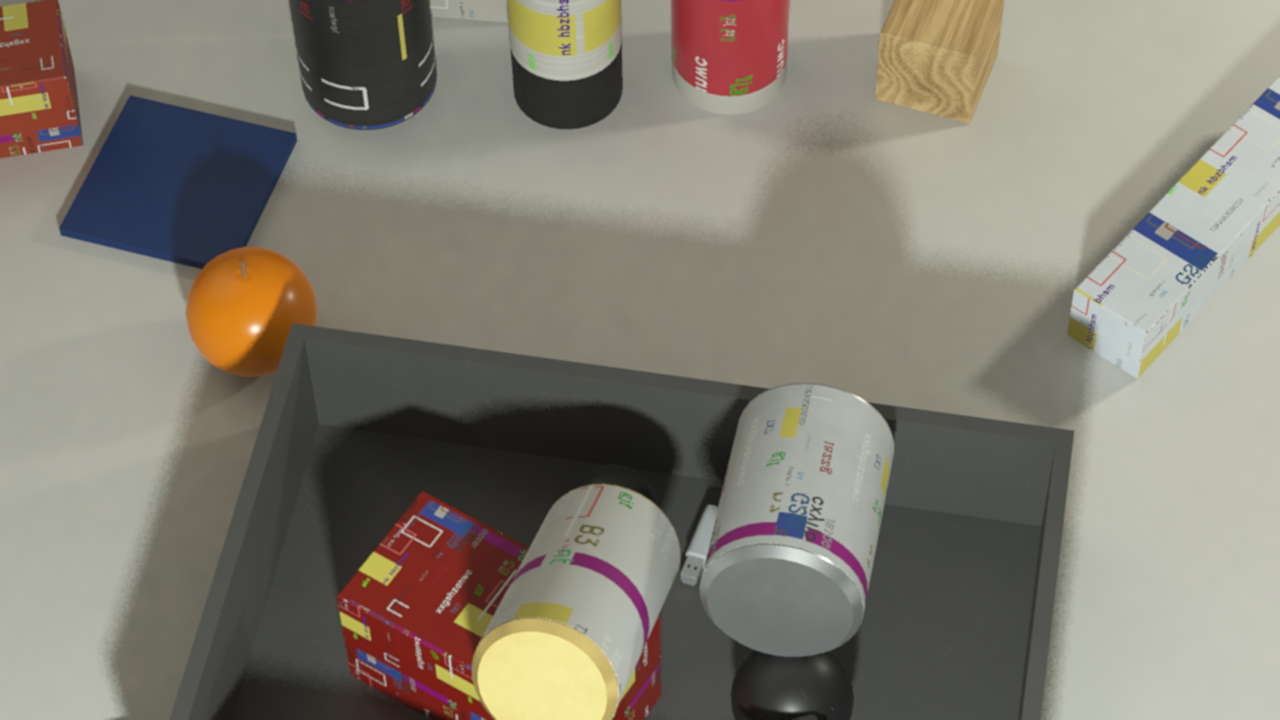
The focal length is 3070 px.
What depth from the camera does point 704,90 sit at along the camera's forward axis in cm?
165.6

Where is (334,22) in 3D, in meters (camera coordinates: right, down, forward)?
(-0.158, -0.175, 1.591)

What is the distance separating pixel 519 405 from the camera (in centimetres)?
150.0

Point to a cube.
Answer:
[938,54]

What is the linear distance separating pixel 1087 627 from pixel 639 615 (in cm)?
24.4

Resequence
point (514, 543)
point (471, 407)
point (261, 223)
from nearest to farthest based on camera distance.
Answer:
point (514, 543), point (471, 407), point (261, 223)

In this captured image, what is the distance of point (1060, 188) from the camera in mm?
1633

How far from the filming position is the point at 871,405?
1459mm

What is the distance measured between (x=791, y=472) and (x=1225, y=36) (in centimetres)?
46.8

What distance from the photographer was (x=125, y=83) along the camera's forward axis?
168.6cm

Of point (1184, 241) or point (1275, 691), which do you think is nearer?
point (1275, 691)

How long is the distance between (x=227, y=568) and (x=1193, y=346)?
0.509 metres

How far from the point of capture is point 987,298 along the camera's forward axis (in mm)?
1590

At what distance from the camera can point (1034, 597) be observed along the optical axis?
4.718ft

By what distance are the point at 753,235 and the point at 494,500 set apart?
0.214 meters

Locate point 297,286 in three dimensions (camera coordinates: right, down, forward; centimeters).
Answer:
(-17.1, -3.7, 153.6)

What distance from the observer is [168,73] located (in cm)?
169.0

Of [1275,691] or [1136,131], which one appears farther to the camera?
[1136,131]
